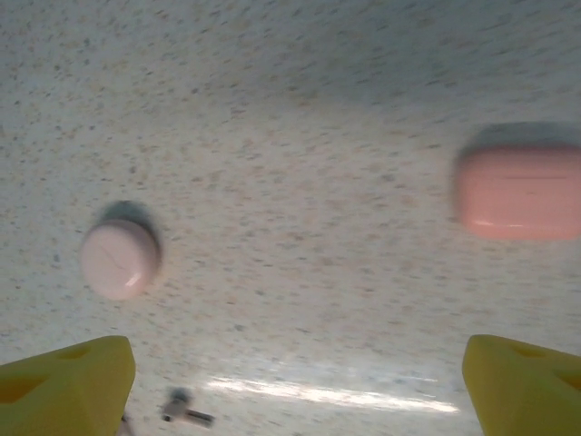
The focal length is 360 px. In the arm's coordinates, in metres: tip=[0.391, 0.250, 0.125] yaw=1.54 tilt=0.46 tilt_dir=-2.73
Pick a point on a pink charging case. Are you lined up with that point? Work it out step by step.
Pink charging case: pixel (519, 193)
Where the gripper would land: (336, 274)
Error right in the image ≈ 0.085 m
Error up in the image ≈ 0.044 m
Image right, in the arm's axes = (cos(yaw), sin(yaw)) = (cos(1.54), sin(1.54)) = (0.031, 1.000)
Image up, in the arm's axes = (-sin(yaw), cos(yaw)) = (-1.000, 0.031)
Move = error right × image right + error up × image up = 0.085 × (0.031, 1.000) + 0.044 × (-1.000, 0.031) = (-0.041, 0.086) m
Goal = tip + move = (0.391, 0.250) + (-0.041, 0.086) = (0.350, 0.336) m
Length of the move = √((-0.041)² + 0.086²) = 0.095 m
Lined up (within 0.02 m)? 0.095 ≥ 0.02, so no
